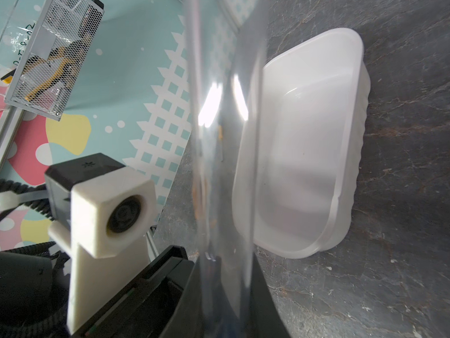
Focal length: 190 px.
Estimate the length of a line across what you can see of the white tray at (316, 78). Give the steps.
Physical size ≈ 23.9 cm
Edge pixels: (304, 257), (320, 34)
Size in the image = √((320 - 304)² + (257 - 34)²) = 224 px
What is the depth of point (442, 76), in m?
0.19
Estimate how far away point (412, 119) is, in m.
0.19
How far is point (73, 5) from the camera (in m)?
0.40
